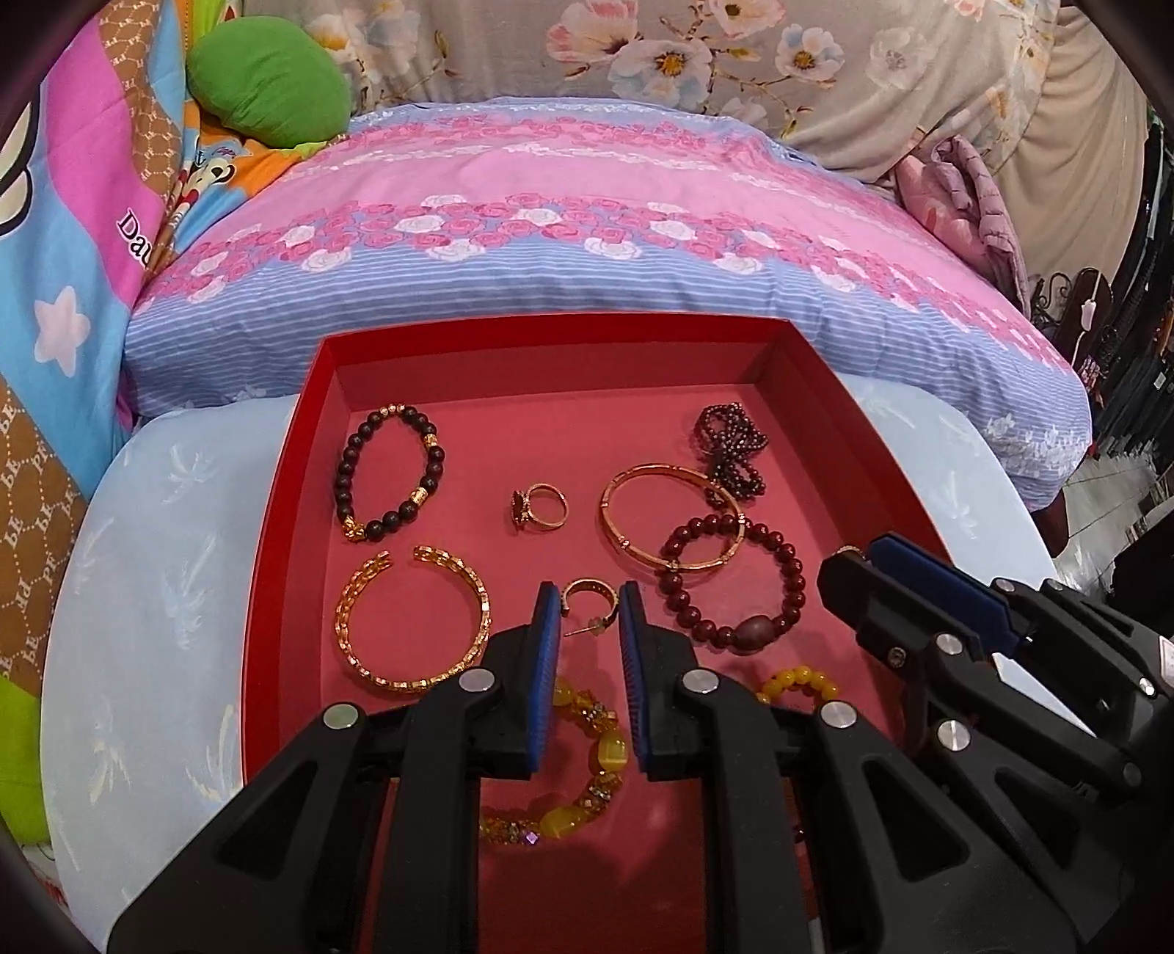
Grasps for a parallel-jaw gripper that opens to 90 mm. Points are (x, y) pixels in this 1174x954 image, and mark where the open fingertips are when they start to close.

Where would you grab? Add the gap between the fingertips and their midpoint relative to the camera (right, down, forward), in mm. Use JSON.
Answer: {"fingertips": [[437, 602], [496, 561]], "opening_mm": 28, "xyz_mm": [-45, 40, 163]}

